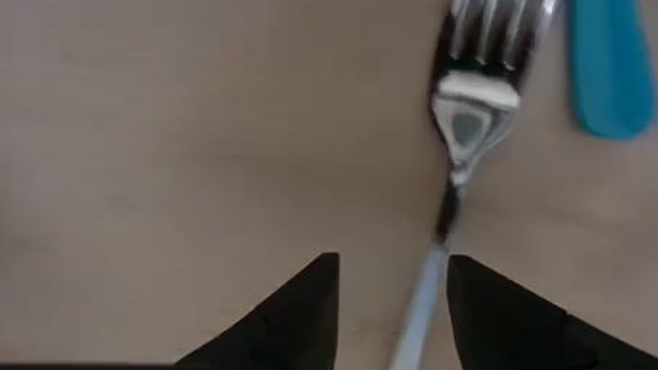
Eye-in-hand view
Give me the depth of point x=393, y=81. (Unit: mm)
108 millimeters
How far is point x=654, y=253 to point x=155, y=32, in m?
0.136 meters
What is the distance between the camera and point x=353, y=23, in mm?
105 millimeters
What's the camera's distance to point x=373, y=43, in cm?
10.6 centimeters
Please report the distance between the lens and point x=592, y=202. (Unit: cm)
11.3 centimeters
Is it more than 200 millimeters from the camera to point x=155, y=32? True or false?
false
